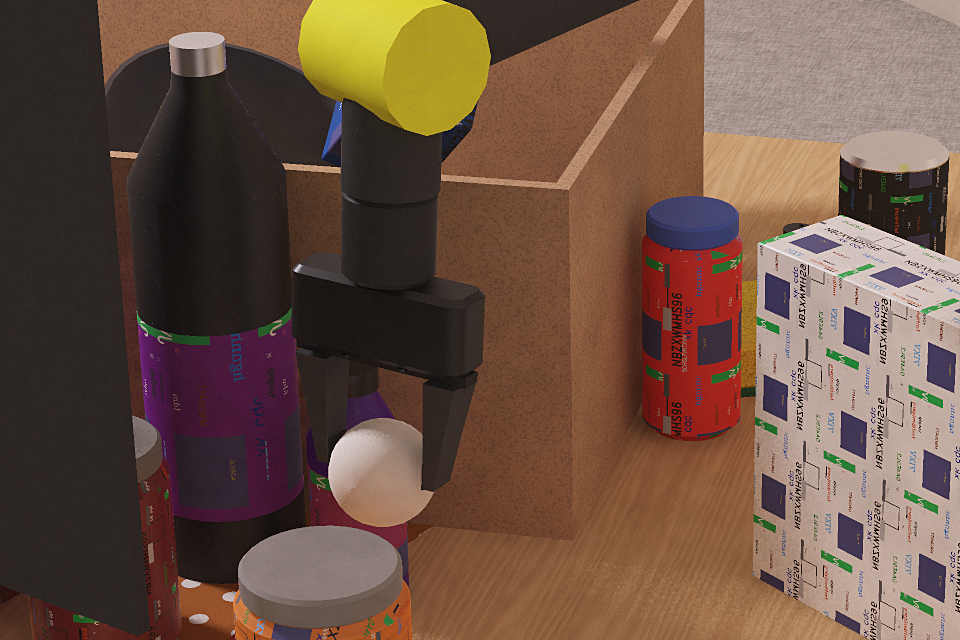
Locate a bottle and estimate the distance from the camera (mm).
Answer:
(216,316), 1537 mm

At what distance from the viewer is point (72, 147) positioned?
1203 millimetres

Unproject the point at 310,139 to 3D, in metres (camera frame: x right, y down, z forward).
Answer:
(-0.109, -0.116, 1.803)

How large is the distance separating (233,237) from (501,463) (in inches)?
8.83

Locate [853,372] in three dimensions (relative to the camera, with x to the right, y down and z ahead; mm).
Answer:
(197, 28, 1479)

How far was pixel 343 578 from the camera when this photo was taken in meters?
1.305

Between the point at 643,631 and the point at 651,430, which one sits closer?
the point at 643,631

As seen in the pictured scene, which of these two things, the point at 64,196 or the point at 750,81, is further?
the point at 750,81

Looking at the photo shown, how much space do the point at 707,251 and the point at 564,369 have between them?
156mm

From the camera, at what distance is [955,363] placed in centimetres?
141.5

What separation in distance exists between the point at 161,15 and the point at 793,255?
0.676 metres

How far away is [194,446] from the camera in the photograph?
1571mm

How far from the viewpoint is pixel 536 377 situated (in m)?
1.605

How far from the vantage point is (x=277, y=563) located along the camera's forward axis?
1.320 metres

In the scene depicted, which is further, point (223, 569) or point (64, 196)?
point (223, 569)

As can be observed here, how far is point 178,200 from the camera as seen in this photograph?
1512 mm

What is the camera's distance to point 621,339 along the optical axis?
5.676ft

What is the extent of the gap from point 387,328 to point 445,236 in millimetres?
181
